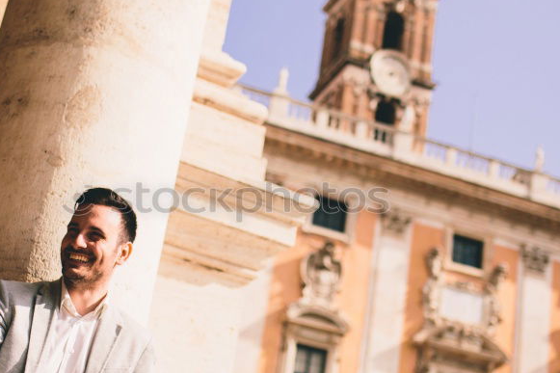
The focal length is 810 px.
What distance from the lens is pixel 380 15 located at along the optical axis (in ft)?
114

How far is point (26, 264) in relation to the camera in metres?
2.25

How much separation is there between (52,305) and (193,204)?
1263 millimetres

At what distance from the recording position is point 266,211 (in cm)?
348

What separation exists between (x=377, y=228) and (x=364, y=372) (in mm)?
4161

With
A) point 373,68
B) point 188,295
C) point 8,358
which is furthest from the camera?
point 373,68

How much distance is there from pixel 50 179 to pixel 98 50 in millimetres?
453

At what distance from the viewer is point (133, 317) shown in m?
2.34

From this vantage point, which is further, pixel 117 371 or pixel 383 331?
pixel 383 331

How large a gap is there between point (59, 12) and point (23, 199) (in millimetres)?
658

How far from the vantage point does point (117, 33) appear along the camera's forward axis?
2.54 m

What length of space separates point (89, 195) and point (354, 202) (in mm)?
20681

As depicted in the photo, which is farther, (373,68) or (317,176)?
(373,68)

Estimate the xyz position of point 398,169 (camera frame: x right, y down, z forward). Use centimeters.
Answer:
(346, -50, 2393)

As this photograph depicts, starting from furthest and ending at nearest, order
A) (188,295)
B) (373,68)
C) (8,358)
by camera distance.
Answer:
(373,68)
(188,295)
(8,358)

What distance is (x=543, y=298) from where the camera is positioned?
24717mm

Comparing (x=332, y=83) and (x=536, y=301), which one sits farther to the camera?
(x=332, y=83)

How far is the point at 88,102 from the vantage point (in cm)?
242

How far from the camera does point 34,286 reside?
2.09 m

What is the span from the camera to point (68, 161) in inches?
92.4

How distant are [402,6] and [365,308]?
56.5 feet

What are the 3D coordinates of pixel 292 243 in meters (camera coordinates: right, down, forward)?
(0.05, 0.25, 3.55)

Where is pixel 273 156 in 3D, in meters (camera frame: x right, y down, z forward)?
(-0.20, -0.85, 23.01)
